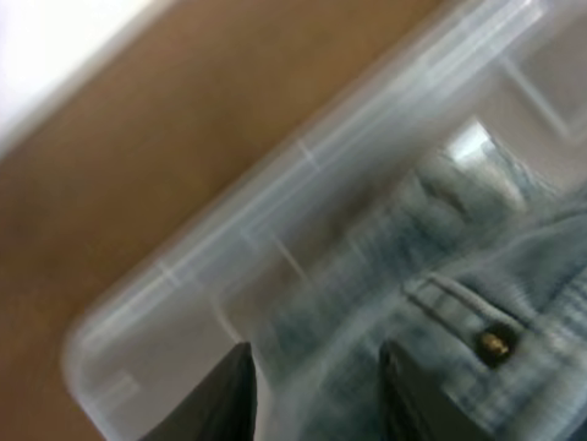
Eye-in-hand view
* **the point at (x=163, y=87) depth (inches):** 12.9
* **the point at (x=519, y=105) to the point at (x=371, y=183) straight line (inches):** 4.6
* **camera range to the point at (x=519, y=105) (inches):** 10.6
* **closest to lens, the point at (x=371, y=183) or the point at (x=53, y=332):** point at (x=371, y=183)
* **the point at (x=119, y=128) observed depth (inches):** 13.2
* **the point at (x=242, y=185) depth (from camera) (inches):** 12.4
